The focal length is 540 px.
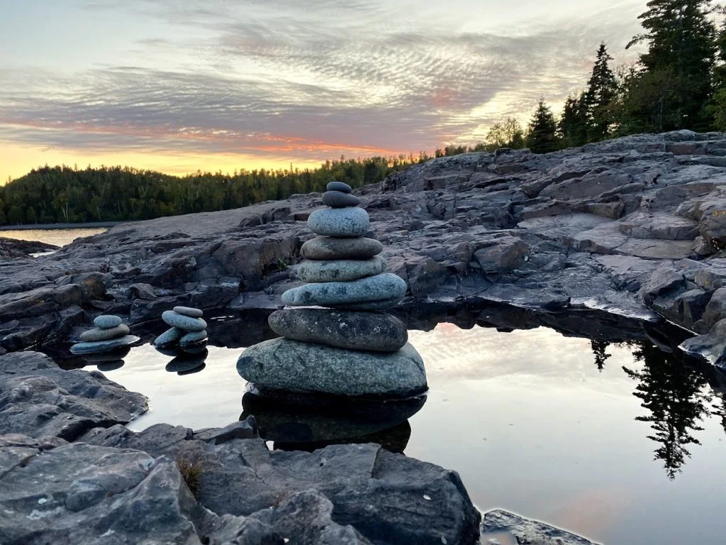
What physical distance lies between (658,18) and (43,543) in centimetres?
6717

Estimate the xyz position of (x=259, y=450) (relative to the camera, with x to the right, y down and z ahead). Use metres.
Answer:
(-1.30, 2.24, 6.80)

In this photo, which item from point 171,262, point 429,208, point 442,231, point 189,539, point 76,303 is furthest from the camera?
point 429,208

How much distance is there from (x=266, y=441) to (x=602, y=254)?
17350 mm

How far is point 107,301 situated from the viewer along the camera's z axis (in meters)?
18.4

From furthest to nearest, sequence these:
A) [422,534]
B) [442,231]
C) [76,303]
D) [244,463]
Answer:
[442,231] → [76,303] → [244,463] → [422,534]

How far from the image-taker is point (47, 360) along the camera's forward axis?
11016 millimetres

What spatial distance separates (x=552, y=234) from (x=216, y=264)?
47.8ft

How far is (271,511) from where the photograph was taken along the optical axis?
459cm

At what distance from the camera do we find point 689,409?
9.34 meters

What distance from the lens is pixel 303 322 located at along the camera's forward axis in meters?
11.0

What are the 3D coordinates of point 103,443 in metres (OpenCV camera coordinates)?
(-3.13, 2.06, 6.52)

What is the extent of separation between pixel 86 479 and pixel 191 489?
105 cm

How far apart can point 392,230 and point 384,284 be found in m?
16.8

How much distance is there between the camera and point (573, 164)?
33.9 metres

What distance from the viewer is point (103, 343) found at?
47.6 feet

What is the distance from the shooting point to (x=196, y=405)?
1020 centimetres

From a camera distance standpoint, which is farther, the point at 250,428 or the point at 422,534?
the point at 250,428

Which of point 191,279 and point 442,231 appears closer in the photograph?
point 191,279

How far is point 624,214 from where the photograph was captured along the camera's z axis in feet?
81.7

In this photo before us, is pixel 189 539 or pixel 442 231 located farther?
pixel 442 231

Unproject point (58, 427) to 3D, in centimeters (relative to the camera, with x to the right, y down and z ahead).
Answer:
(-385, 196, 683)

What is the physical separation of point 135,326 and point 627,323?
15.0 metres
